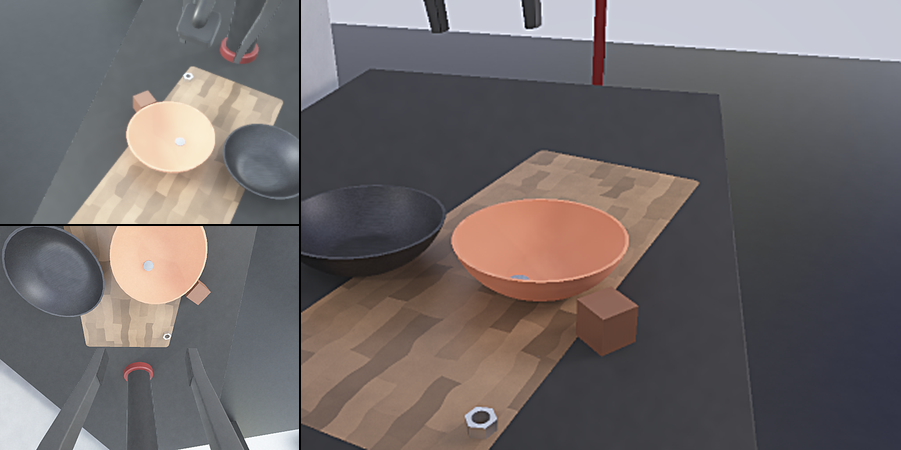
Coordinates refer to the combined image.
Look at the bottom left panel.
(1) What distance separates the bowl at <167, 256> from the cube at <197, 292>? I need it in cm. Number only.
Solution: 9.1
(2) Which has the larger distance to the camera, the coin at <148, 265> or the nut at <167, 336>?
Solution: nut
(3) What is the depth value of the cube at <197, 292>? I need it in cm. Number only.
Solution: 32.9
